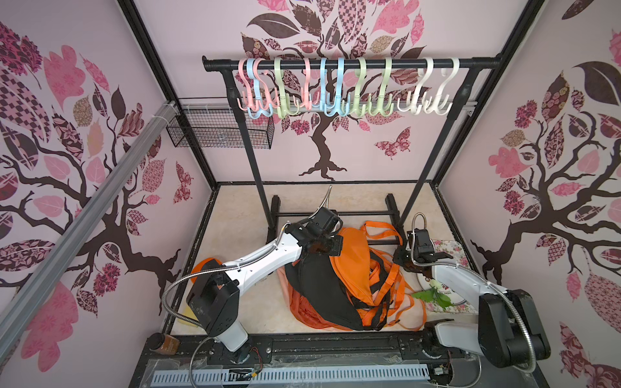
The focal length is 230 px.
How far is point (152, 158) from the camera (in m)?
0.816
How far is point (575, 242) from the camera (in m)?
0.615
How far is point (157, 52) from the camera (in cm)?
78.8
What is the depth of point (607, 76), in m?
0.544
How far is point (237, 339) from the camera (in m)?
0.609
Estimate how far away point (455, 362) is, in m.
0.730
